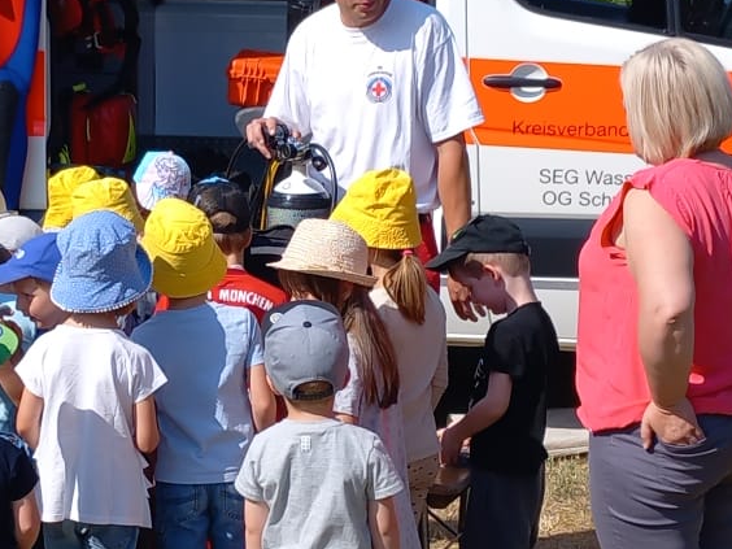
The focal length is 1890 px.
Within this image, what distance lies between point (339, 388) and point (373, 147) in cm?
137

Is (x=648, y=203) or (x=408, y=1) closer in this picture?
(x=648, y=203)

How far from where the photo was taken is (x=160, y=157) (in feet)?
17.4

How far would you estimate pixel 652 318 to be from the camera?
360 centimetres

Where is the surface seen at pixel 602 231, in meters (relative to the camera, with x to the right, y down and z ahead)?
(0.48, -0.09, 3.89)

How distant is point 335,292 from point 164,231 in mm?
390

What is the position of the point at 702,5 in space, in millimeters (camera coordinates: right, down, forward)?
(1091, -876, 6278)

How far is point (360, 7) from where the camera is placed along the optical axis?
16.4 feet

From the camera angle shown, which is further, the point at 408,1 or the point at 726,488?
the point at 408,1

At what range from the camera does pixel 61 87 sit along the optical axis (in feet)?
23.4

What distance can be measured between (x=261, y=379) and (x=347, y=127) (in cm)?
127

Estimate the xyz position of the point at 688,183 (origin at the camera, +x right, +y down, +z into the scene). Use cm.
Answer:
(62, -17, 370)

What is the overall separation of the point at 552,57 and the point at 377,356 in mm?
2446

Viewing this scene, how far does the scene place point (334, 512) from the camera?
3.71 metres

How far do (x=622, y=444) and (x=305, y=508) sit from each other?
0.66m

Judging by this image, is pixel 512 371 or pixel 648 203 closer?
pixel 648 203

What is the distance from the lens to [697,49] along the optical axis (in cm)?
386

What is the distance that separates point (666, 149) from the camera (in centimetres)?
379

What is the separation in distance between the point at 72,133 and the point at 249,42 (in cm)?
145

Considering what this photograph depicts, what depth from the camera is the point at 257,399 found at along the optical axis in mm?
4049

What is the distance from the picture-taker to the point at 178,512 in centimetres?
416
